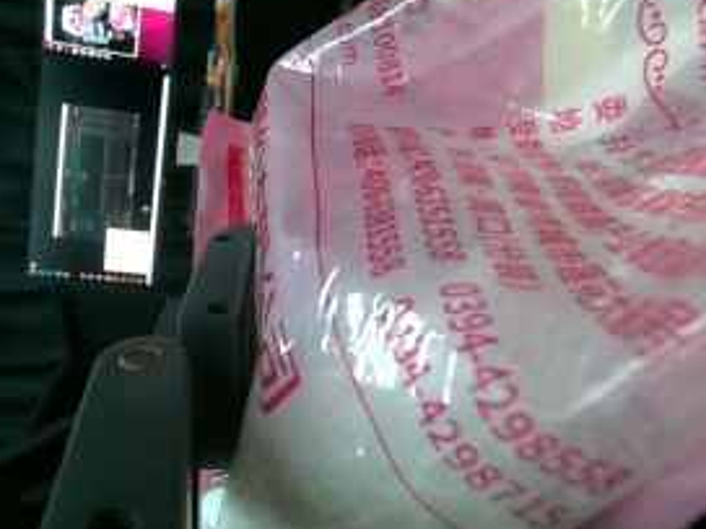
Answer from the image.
Is it more than 0.1 m from the camera to the spot at (442,330)?
Answer:
no
Which lies at a shorter distance from the camera: the spot at (234,260) or the spot at (138,252)?
Answer:
the spot at (234,260)
In this photo, does the spot at (504,462) lie less than 0.032 m from the point the shot was taken from?
Answer:
no
Could you work out the distance between the spot at (144,317) and the spot at (245,260)?
Answer:
It comes to 1.812 m.
